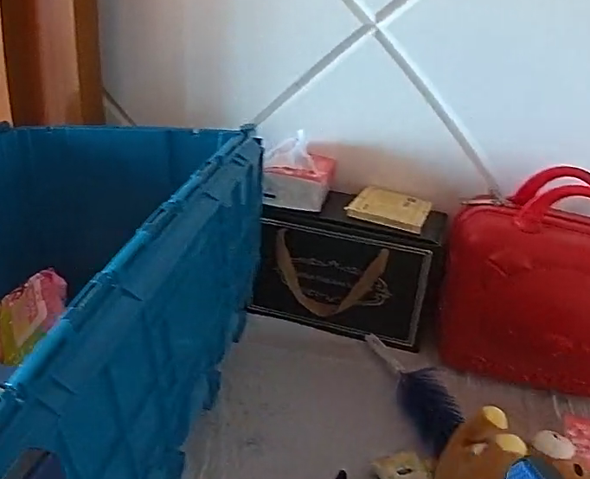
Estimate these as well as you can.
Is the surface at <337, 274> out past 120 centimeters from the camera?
nope
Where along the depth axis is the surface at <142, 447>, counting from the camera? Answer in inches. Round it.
14
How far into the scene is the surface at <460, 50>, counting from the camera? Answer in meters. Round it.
0.67
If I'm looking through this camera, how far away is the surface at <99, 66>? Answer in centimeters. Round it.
79
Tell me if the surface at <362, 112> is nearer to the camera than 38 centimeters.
nope
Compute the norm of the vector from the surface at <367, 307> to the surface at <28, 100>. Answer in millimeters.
643
